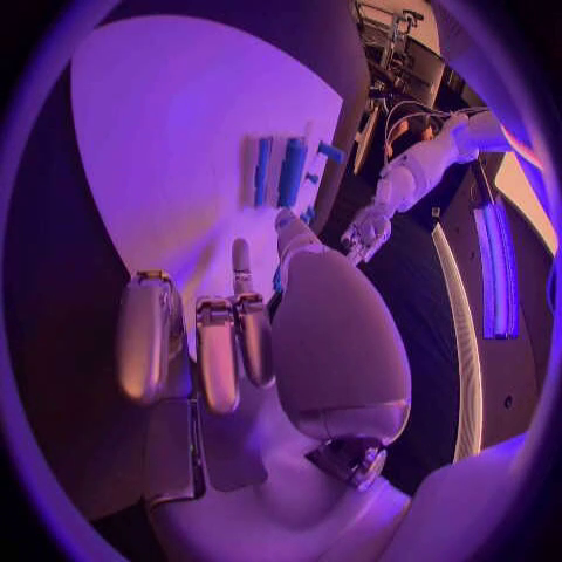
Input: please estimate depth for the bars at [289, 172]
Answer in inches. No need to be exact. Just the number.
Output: 6
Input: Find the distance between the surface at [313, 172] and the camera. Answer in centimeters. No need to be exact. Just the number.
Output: 26
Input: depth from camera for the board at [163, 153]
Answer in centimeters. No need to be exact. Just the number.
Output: 6
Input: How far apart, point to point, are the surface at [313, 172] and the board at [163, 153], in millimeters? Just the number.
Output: 258
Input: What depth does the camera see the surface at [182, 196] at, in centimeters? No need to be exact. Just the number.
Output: 9
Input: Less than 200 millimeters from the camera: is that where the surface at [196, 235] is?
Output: yes
